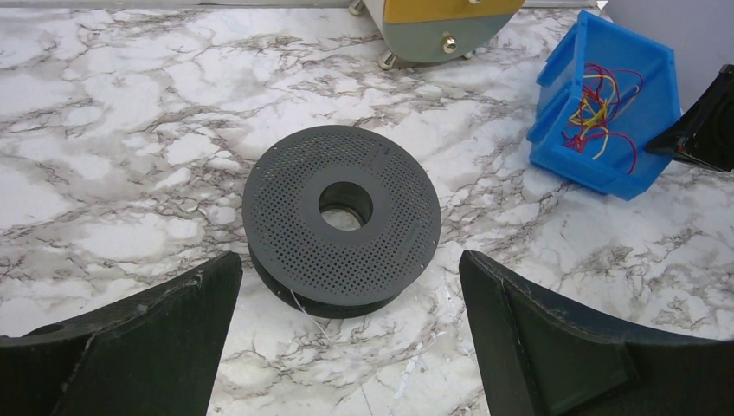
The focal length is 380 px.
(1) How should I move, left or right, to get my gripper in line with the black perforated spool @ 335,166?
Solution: left
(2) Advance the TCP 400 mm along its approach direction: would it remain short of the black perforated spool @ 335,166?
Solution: no
